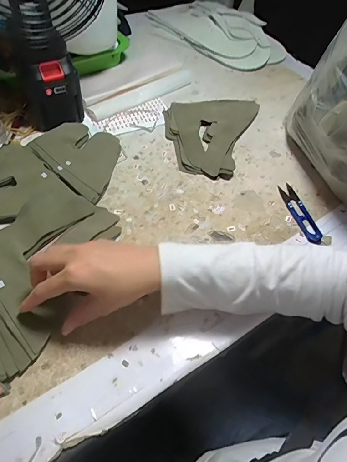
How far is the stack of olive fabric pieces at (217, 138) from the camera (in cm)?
54.0
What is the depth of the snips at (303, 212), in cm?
45.4
